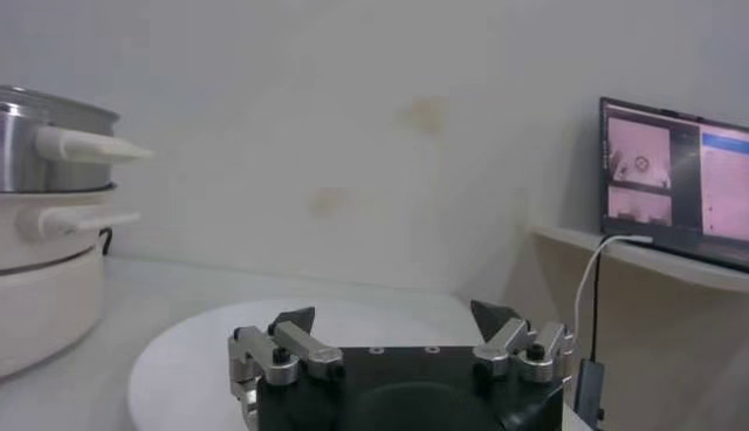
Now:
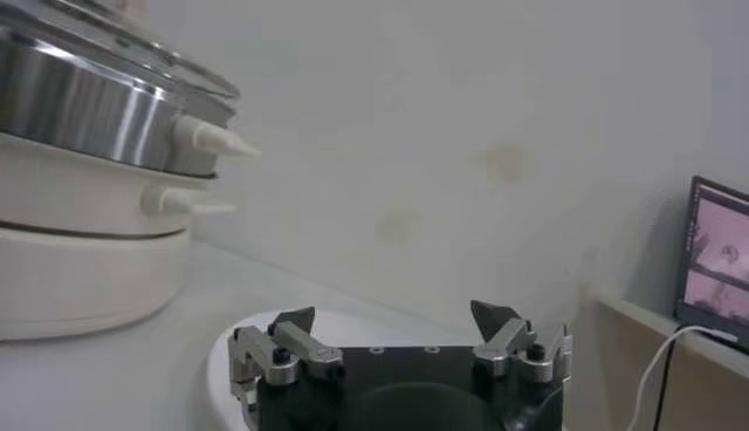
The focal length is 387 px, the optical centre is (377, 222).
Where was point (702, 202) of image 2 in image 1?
[611, 120]
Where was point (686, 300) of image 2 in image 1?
[610, 214]
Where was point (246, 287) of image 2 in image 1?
[186, 294]
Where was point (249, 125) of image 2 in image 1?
[156, 129]
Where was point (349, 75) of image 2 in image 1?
[250, 57]
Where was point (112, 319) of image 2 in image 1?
[25, 357]
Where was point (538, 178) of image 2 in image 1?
[459, 127]
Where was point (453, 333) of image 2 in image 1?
[407, 292]
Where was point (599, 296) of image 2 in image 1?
[536, 228]
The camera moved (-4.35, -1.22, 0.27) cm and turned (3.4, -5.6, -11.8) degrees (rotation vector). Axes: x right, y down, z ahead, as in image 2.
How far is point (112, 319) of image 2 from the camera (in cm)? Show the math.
Same point in image 1: (25, 357)
Lens distortion: small
Corrected for the turn = (25, 357) rotated by (-3.4, 5.6, 11.8) degrees = (63, 304)
Shift in x = 63 - 112 = -49 px
Pixels from centre = 63 - 377 = -314 px
Depth = (focal length × move right - pixels from centre × move ahead) / shift = (387 × (-4.35) - (-314) × 0.27) / (-49) = (-1683.45 - (-84.78)) / (-49) = -1598.67 / (-49) = 32.6 cm
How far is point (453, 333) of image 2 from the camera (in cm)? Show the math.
Same point in image 1: (407, 292)
Lens distortion: small
Corrected for the turn = (407, 292) rotated by (-3.4, 5.6, 11.8) degrees = (428, 325)
Shift in x = 428 - 453 = -25 px
Pixels from centre = 428 - 377 = 51 px
Depth = (focal length × move right - pixels from centre × move ahead) / shift = (387 × (-4.35) - 51 × 0.27) / (-25) = (-1683.45 - 13.77) / (-25) = -1697.22 / (-25) = 67.9 cm
